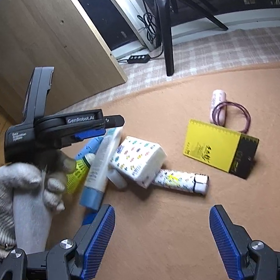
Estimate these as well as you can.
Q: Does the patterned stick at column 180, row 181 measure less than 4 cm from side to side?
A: yes
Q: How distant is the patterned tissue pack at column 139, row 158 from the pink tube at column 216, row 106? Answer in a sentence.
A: Taking depth into account, the pink tube at column 216, row 106 and the patterned tissue pack at column 139, row 158 are 12.3 cm apart.
